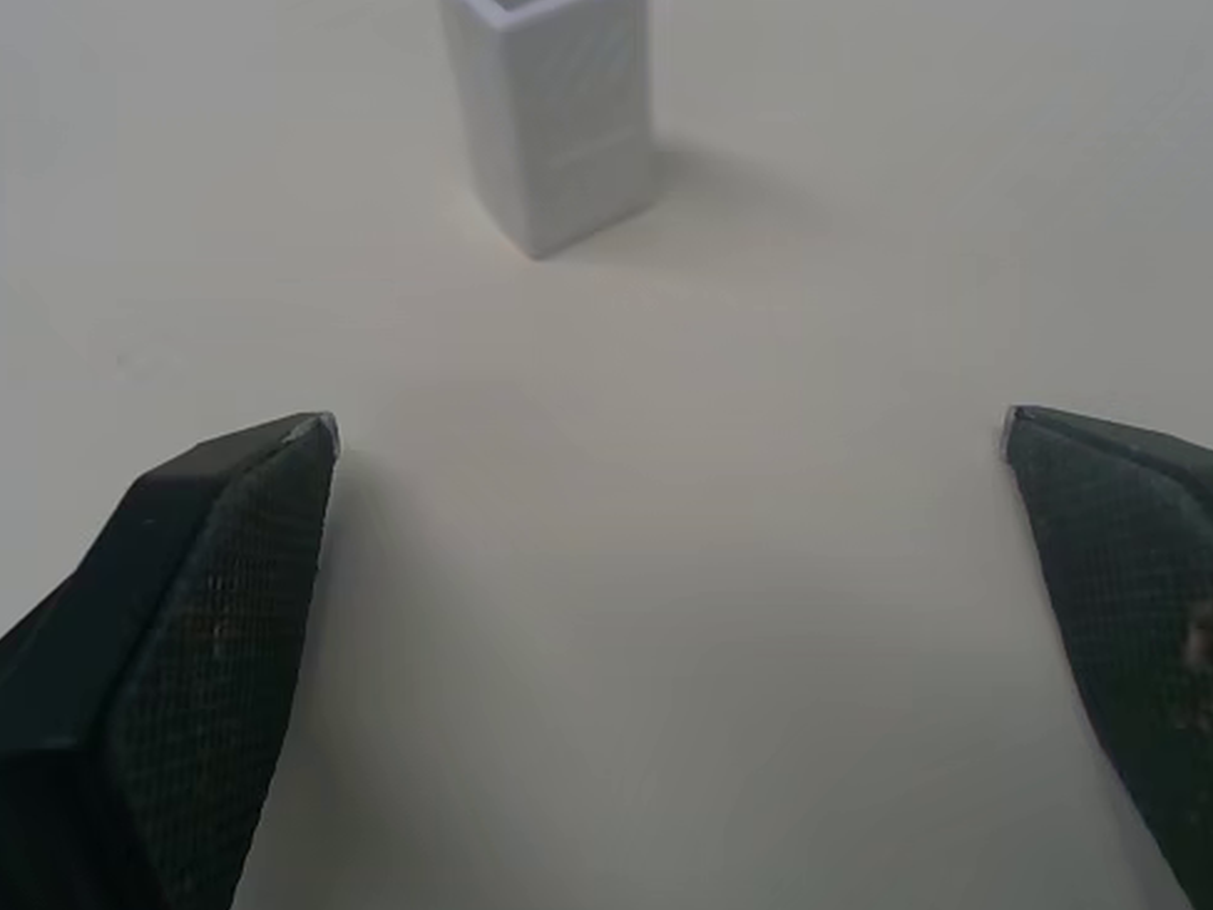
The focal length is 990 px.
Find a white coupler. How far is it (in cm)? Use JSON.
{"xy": [553, 118], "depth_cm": 11.3}
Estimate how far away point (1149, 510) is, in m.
0.07
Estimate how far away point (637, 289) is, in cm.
12.3
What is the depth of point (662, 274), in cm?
12.4
